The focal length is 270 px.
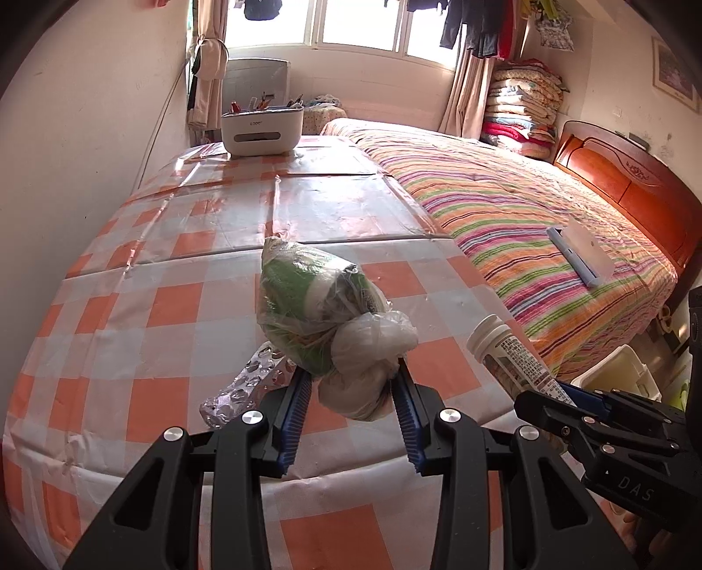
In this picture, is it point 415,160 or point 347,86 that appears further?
point 347,86

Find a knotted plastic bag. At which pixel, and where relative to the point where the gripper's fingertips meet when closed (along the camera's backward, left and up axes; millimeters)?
(325, 324), offset (27, 10, 24)

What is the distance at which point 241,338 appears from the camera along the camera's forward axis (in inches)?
8.16

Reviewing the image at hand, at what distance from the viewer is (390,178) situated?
1.686ft

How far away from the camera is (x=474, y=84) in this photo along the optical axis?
180.8 centimetres

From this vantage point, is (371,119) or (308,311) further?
(371,119)

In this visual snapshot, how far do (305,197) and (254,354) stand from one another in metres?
0.291

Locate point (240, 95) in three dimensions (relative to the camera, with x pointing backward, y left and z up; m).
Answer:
(-1.359, 0.767, 1.403)

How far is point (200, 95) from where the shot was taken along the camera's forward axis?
0.974m

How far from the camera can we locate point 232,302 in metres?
0.235

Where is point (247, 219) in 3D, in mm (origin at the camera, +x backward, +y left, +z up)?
(-344, 144, 108)

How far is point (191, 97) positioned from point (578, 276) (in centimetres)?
173.3

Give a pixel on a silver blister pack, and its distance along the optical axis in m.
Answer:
(246,386), 0.160 m

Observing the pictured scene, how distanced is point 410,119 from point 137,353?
2.862 metres

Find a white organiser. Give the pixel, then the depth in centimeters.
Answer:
(262, 131), 51.0 centimeters

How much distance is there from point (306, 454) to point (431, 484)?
0.084m

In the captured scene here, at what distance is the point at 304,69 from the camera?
1.701m

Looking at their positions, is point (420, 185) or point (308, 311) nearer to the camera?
point (308, 311)

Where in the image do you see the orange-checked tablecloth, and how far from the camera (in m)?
(176, 307), 0.222 m

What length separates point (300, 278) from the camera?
0.109 metres

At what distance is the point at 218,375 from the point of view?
0.180 meters
